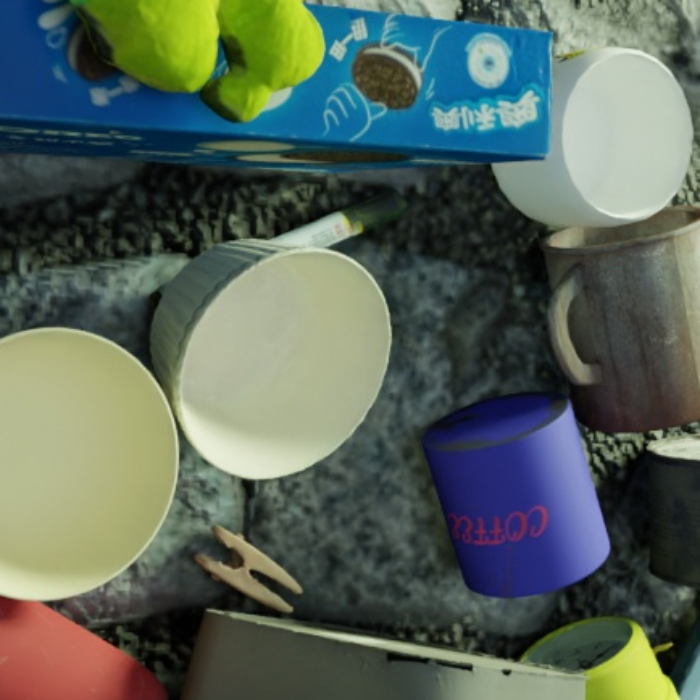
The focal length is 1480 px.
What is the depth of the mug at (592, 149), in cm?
78.8
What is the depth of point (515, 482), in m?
0.755
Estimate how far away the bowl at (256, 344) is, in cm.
70.8
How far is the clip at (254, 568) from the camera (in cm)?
75.0
